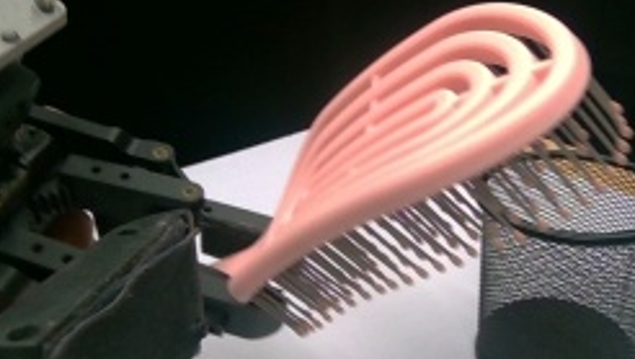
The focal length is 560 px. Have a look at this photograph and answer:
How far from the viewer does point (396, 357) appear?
0.950 feet

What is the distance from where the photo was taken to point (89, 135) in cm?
22.3

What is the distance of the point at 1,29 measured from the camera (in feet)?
0.579

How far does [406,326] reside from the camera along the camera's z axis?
31.1cm

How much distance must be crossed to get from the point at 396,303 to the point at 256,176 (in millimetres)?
217

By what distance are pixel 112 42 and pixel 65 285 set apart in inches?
45.33

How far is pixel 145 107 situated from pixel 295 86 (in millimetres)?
340

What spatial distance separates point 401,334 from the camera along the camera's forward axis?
30.6 cm

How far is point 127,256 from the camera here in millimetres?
77

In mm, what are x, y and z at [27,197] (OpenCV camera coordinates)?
(-96, 6, 206)

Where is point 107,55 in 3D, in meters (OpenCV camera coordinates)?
(-0.389, -0.233, 1.139)

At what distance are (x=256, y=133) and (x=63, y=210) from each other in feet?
3.735

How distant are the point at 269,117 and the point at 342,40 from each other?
0.847ft

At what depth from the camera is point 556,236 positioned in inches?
8.14

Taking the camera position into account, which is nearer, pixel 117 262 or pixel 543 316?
pixel 117 262

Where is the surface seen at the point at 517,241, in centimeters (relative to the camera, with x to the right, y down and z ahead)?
(8.1, 2.5, 21.7)

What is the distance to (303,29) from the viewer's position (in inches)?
52.09

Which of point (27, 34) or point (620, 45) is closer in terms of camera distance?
point (27, 34)

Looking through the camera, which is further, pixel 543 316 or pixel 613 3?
pixel 613 3

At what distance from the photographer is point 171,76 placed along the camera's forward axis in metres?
1.214

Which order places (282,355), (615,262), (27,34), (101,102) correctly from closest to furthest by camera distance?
(27,34)
(615,262)
(282,355)
(101,102)

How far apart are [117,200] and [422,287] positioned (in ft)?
0.639

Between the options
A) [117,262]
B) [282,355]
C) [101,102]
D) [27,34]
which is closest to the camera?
[117,262]
